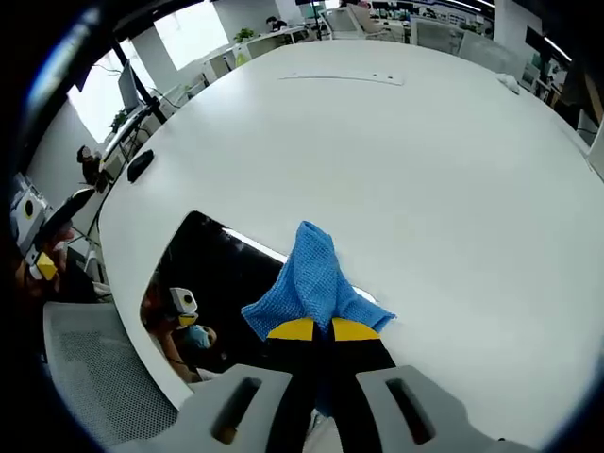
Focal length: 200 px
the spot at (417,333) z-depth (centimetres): 11
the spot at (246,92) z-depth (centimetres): 38
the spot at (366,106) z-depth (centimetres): 24
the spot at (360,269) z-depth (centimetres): 14
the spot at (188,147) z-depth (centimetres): 30
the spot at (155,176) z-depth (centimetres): 30
